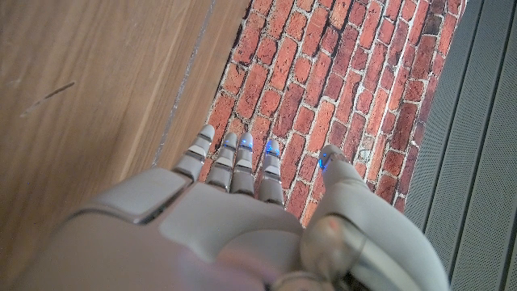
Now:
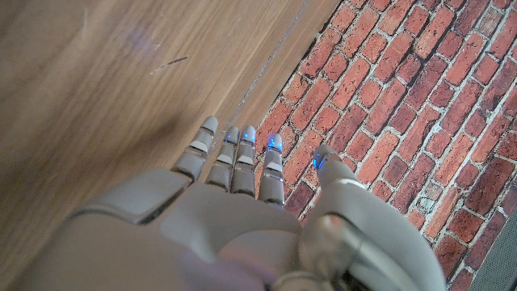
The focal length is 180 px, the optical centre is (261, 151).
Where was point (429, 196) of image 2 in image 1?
[365, 147]
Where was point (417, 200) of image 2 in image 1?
[358, 153]
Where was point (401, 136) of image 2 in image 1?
[335, 102]
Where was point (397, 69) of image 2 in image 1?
[320, 42]
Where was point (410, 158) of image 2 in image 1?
[346, 120]
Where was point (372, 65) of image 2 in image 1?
[299, 43]
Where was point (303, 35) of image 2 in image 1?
[225, 23]
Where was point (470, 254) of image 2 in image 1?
[400, 183]
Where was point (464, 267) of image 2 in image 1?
[398, 195]
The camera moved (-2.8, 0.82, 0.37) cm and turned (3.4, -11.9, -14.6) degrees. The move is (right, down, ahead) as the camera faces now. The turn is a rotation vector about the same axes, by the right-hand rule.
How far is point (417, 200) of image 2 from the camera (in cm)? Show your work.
Same point in image 1: (358, 153)
Lens distortion: small
Corrected for the turn = (358, 153) rotated by (-3.4, 11.9, 14.6) degrees = (408, 198)
Parallax in x = 408 - 417 = -9 px, too small to triangulate
Depth by eye ~ 58.0 cm
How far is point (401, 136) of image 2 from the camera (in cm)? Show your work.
Same point in image 1: (335, 102)
Lens distortion: small
Corrected for the turn = (335, 102) rotated by (-3.4, 11.9, 14.6) degrees = (392, 135)
Parallax in x = 392 - 401 = -9 px, too small to triangulate
Depth by eye ~ 58.8 cm
